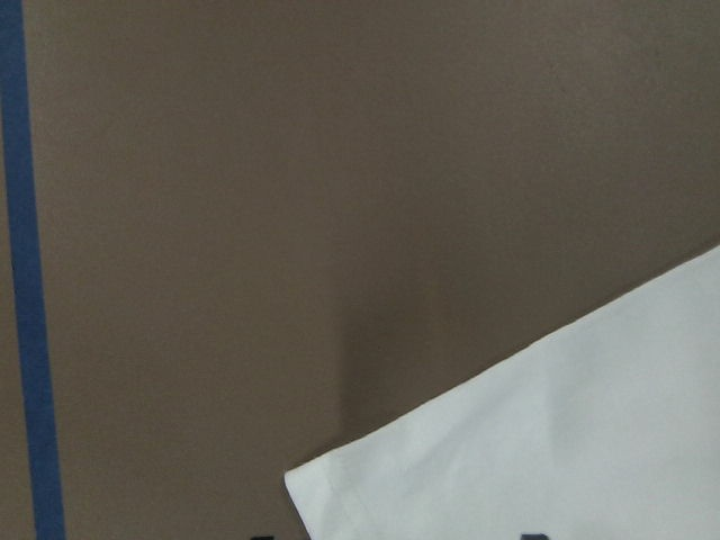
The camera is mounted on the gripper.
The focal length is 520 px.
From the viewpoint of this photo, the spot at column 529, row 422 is 0.192 meters away.
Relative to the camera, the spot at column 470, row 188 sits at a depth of 0.199 meters.
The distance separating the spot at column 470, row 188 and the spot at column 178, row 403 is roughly 0.133 meters.
